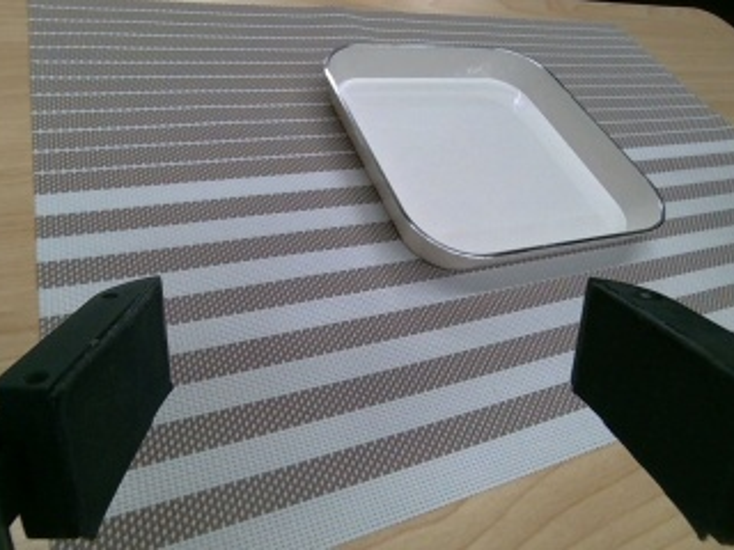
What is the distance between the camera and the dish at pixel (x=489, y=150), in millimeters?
281 mm

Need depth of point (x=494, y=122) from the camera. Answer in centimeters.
29.7 cm

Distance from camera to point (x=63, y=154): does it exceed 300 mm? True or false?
false

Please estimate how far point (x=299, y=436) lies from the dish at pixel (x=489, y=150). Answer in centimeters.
19.3 cm

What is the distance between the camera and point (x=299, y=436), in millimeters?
161 mm

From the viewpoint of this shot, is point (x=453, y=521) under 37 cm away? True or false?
true

